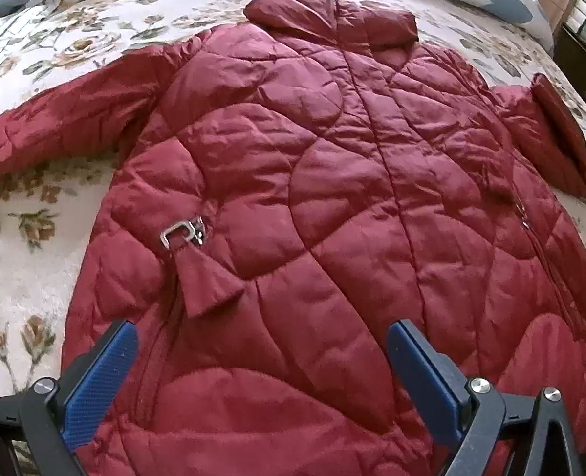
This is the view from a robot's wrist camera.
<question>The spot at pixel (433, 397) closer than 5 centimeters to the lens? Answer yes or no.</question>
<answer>no</answer>
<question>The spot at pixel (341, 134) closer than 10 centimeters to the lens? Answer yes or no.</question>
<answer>no</answer>
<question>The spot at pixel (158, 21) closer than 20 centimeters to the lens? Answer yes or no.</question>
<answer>no</answer>
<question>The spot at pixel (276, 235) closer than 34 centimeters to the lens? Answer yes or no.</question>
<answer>yes</answer>
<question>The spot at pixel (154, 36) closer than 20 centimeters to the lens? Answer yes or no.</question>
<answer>no</answer>
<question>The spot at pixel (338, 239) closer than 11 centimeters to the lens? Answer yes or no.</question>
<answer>no</answer>
